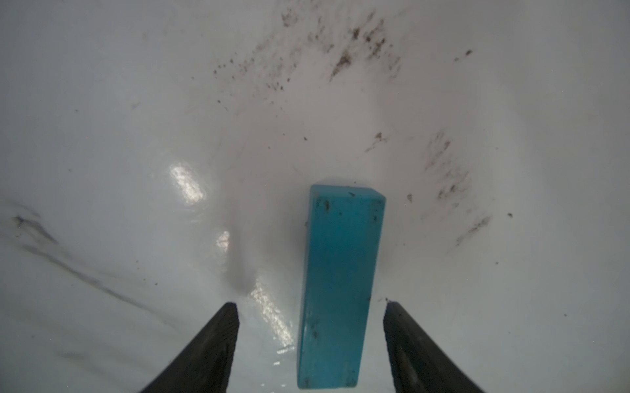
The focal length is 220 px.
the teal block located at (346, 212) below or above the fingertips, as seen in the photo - Above.
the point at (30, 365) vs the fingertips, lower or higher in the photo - Lower.
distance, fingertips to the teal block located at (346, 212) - 4.6 cm.
